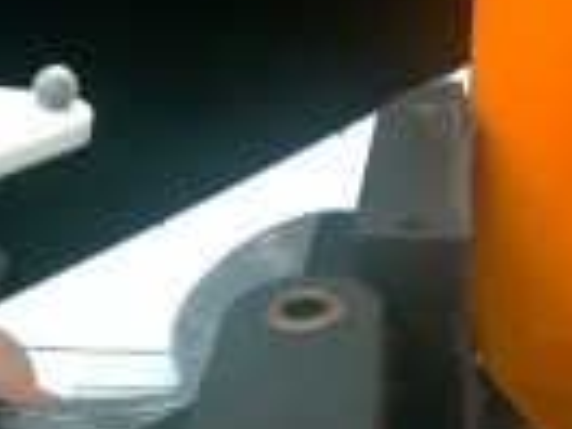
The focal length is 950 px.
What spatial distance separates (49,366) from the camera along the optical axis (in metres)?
0.432

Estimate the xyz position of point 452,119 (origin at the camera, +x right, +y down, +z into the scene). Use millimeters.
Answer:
(17, -10, 97)

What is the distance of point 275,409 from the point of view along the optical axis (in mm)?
63

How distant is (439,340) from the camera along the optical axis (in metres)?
0.077

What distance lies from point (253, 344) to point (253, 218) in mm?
430

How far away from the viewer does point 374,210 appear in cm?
8.0

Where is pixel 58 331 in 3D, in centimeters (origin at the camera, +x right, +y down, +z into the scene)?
(-9.7, 5.2, 45.5)

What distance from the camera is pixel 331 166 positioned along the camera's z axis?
0.534 m

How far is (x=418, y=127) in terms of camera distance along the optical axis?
0.096 meters

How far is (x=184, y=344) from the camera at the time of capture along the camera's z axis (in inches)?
14.59

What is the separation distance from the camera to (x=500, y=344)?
99 millimetres

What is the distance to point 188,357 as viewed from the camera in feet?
1.197

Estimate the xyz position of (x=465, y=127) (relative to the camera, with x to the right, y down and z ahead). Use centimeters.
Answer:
(1.8, -0.9, 9.4)
